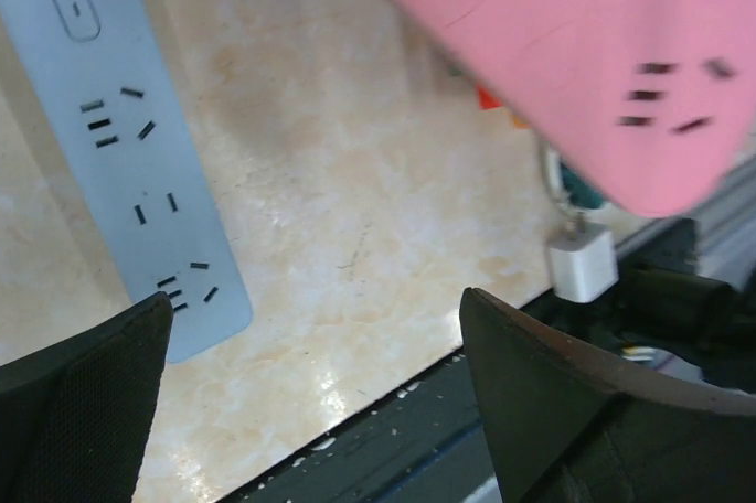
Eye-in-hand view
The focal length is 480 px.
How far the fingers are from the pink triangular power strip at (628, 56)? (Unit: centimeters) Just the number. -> 10.2
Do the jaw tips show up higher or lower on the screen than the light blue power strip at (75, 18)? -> lower
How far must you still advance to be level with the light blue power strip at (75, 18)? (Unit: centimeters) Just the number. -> 7.4
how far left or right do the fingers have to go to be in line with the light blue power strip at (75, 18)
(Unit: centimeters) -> left: 8.0
